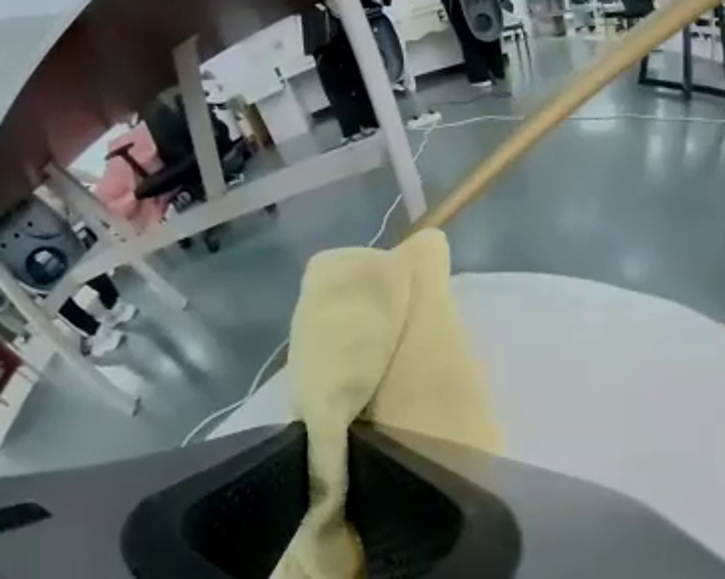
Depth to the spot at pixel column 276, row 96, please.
Approximately 104 inches
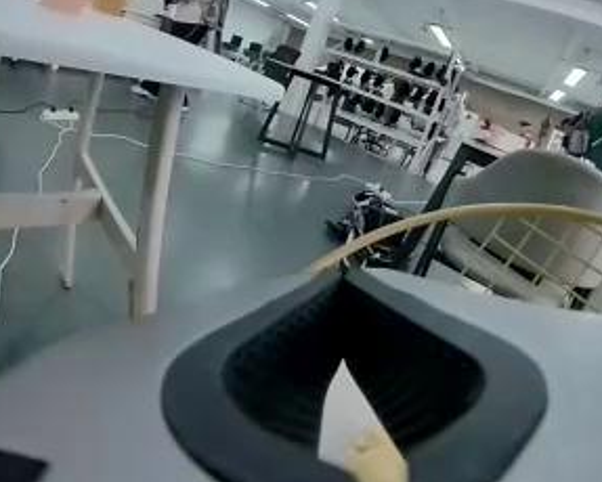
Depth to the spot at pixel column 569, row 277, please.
Approximately 25 inches
